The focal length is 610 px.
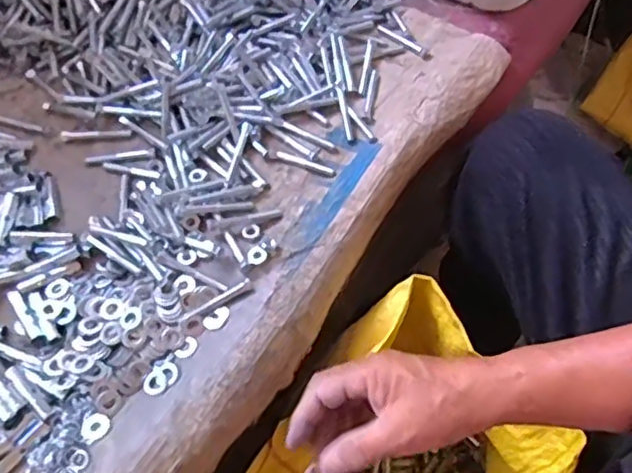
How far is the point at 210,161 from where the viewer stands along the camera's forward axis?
52.1 centimetres

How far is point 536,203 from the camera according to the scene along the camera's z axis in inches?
18.03

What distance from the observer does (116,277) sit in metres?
0.469

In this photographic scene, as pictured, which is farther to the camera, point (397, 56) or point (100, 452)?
point (397, 56)

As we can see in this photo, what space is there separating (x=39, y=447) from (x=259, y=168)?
0.831 ft

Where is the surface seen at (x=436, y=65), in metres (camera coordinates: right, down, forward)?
(0.114, -0.159, 0.558)

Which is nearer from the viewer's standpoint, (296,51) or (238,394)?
(238,394)

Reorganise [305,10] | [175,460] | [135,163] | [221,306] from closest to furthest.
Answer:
[175,460] < [221,306] < [135,163] < [305,10]

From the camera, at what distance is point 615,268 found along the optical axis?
0.432m

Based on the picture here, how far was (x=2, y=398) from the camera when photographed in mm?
420

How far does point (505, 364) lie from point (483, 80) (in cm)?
29.3

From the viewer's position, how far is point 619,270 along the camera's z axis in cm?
43.3

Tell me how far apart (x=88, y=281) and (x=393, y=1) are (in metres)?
0.383

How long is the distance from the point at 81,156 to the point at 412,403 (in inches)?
13.58

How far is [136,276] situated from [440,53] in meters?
0.335

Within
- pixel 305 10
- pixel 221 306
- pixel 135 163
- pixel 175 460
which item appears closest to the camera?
pixel 175 460

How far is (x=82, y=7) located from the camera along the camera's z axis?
0.572 meters

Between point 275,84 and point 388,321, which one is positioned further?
point 275,84

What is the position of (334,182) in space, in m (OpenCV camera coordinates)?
(0.017, -0.044, 0.501)

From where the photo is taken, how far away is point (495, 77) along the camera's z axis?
55.8 cm

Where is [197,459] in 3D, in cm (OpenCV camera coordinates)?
(-7.7, 14.8, 41.7)

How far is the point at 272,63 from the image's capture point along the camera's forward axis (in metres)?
0.555

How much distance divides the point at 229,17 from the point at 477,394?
0.402m
